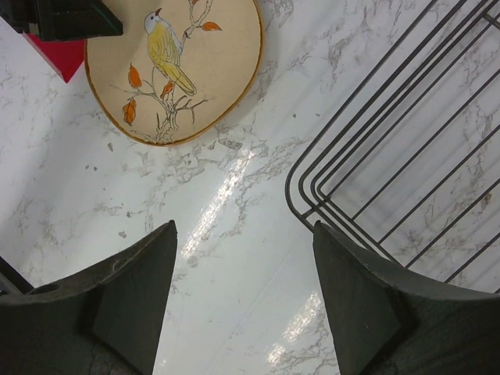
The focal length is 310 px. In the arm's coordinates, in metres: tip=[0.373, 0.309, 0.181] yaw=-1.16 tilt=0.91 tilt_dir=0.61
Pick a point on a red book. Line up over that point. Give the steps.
Red book: pixel (63, 56)
Where the gripper would land: (287, 211)
Gap right in the image: about -0.266 m
Gap up in the image: about 0.186 m
Image right, in the arm's axes = (cos(yaw), sin(yaw)) = (cos(-1.16), sin(-1.16)) = (0.399, -0.917)
Image up, in the arm's axes = (-sin(yaw), cos(yaw)) = (0.917, 0.399)
Move = gap right * image right + gap up * image up = -0.266 * (0.399, -0.917) + 0.186 * (0.917, 0.399) = (0.064, 0.318) m
Goal = tip + move = (0.373, 0.309) + (0.064, 0.318) = (0.437, 0.627) m
Length of the move = sqrt(0.064^2 + 0.318^2) = 0.324 m
Lined up to begin with (within 0.02 m)? 0.324 >= 0.02, so no
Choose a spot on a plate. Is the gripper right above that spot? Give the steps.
Plate: pixel (167, 78)
Where the gripper would land: (287, 211)
Gap right in the image: about -0.124 m
Gap up in the image: about 0.143 m
Image right, in the arm's axes = (cos(yaw), sin(yaw)) = (cos(-1.16), sin(-1.16)) = (0.399, -0.917)
Image up, in the arm's axes = (-sin(yaw), cos(yaw)) = (0.917, 0.399)
Move = gap right * image right + gap up * image up = -0.124 * (0.399, -0.917) + 0.143 * (0.917, 0.399) = (0.082, 0.171) m
Goal = tip + move = (0.373, 0.309) + (0.082, 0.171) = (0.455, 0.480) m
Length of the move = sqrt(0.082^2 + 0.171^2) = 0.190 m
Lined up (within 0.02 m)? 0.190 >= 0.02, so no
